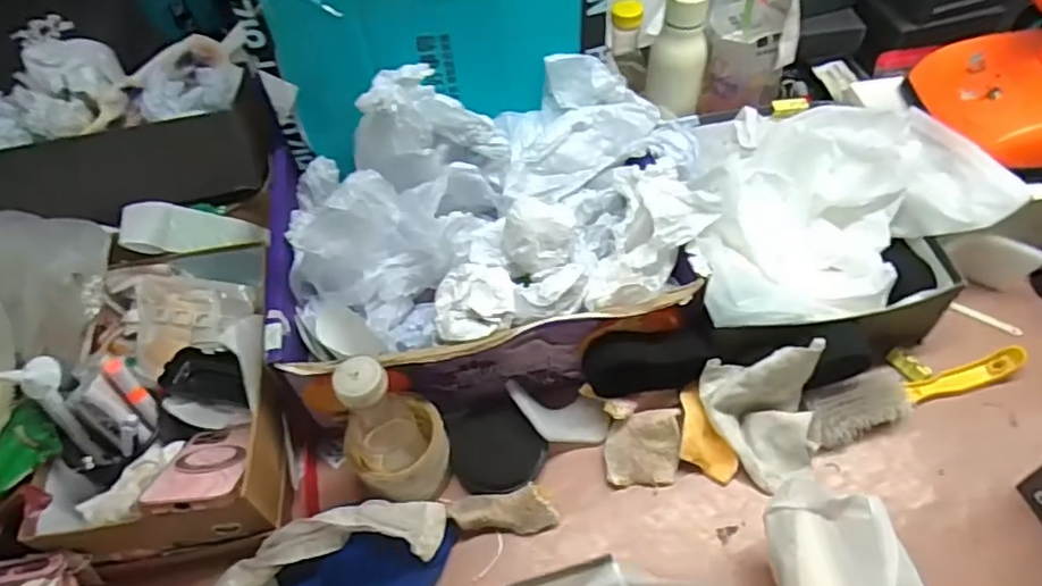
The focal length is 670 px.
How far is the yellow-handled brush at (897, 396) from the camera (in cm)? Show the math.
Edges: (810, 424), (1025, 350)
Real span parallel to the image plane ≈ 22.6 cm
Apparent span = √((1025 − 810)² + (424 − 350)²) = 227 px
Distance from the camera = focal length × real span / apparent span = 670 × 22.6 / 227 = 66.7 cm
